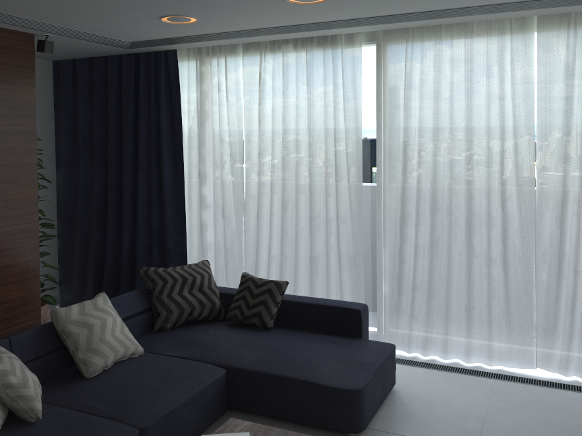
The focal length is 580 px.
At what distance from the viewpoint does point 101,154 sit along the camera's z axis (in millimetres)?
5762

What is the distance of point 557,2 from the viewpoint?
357 cm

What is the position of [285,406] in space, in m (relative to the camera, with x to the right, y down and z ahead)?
(-0.04, 1.11, 3.58)

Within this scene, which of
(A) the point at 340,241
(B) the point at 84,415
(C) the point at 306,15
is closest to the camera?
(B) the point at 84,415

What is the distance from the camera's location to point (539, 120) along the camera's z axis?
162 inches

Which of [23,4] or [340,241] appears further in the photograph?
[340,241]

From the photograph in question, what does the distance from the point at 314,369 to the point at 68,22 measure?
9.46 ft

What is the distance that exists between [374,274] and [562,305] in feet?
4.64

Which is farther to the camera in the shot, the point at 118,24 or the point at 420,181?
the point at 420,181

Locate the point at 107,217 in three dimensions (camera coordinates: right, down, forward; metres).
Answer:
(-1.86, 0.00, 5.87)

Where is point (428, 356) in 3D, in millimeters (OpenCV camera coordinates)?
(1060, 1067, 4654)

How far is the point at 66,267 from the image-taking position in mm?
6130

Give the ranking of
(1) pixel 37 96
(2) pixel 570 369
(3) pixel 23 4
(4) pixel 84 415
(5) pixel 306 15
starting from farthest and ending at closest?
(1) pixel 37 96
(2) pixel 570 369
(5) pixel 306 15
(3) pixel 23 4
(4) pixel 84 415

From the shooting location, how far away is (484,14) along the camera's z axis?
392 cm

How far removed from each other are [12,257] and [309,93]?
2.65 metres

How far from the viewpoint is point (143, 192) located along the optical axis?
558 cm

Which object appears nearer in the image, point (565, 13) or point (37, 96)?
point (565, 13)

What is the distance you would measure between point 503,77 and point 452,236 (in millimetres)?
1227

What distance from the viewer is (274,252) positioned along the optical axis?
204 inches

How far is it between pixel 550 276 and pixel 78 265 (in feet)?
14.5

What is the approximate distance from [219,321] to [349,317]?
3.40 feet

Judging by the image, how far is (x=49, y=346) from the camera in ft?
11.6

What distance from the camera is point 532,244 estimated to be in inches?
167
